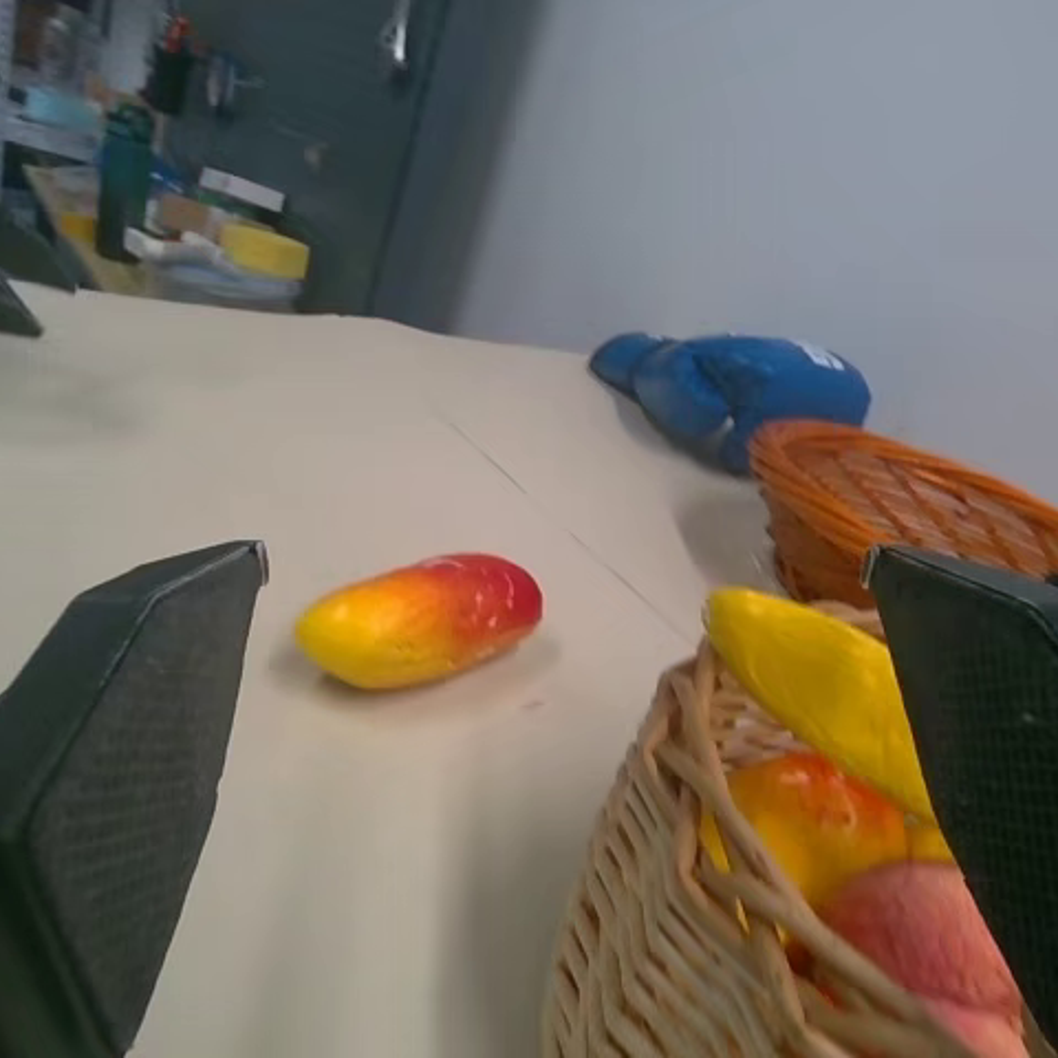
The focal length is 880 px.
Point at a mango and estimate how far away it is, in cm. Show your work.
Pixel: (419, 620)
Edges: (402, 566), (440, 679)
Size in the image = √((440 - 402)² + (679 - 566)²) = 119 px
Real size ≈ 4.6 cm
Depth = focal length × real size / size in the image = 880 × 4.6 / 119 = 34.0 cm
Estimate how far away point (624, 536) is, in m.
0.544
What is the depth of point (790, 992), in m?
0.141
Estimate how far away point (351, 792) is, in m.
0.291
